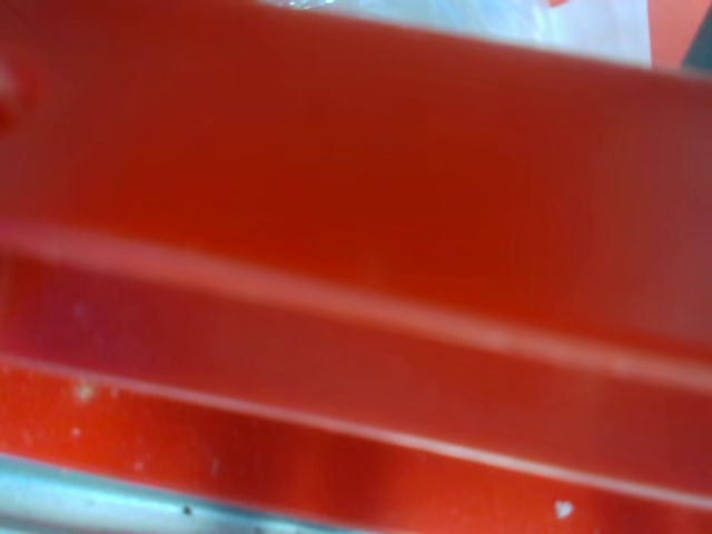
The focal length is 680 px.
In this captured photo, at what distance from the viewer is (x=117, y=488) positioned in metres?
0.106

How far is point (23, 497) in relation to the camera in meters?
0.105

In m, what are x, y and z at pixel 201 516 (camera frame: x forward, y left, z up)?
(0.106, 0.024, -0.040)

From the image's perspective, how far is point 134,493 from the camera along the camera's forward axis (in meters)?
0.106

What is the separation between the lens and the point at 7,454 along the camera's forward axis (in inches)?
3.52

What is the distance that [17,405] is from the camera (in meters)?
0.090

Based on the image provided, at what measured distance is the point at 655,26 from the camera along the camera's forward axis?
0.138 meters

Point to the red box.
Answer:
(356, 223)

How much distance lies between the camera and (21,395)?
0.296 feet

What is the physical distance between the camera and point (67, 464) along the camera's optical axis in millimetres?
89

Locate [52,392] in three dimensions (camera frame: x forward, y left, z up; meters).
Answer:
(0.090, 0.040, -0.017)
